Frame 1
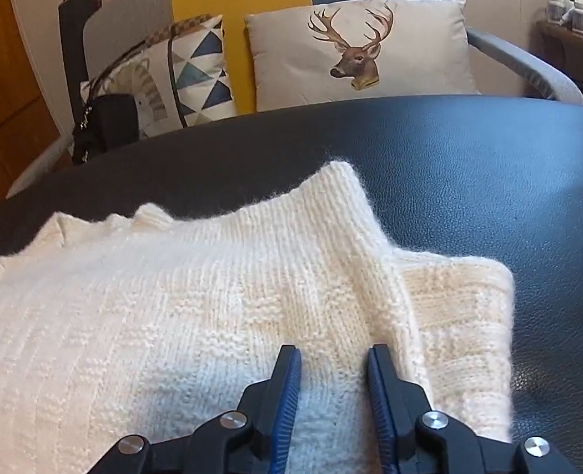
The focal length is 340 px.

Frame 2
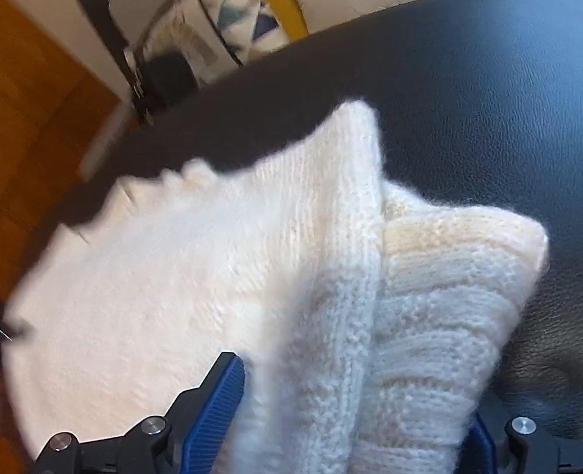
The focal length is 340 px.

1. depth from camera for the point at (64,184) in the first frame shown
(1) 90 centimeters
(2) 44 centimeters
(2)
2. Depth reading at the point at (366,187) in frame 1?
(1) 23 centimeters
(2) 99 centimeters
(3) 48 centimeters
(1)
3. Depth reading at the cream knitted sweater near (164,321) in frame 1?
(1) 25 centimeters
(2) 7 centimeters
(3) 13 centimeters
(3)
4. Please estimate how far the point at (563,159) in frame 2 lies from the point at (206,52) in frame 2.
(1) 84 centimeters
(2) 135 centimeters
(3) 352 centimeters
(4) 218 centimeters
(1)
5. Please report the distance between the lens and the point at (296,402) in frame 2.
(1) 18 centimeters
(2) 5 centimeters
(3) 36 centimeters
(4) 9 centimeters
(4)
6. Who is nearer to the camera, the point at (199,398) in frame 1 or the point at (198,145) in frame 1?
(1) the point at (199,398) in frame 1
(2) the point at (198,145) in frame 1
(1)
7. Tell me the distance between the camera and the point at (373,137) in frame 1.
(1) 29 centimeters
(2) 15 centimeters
(1)
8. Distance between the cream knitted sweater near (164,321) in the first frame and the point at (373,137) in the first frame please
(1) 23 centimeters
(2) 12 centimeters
(1)
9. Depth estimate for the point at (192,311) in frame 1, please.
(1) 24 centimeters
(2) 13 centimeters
(2)
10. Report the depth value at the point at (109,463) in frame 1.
6 centimeters
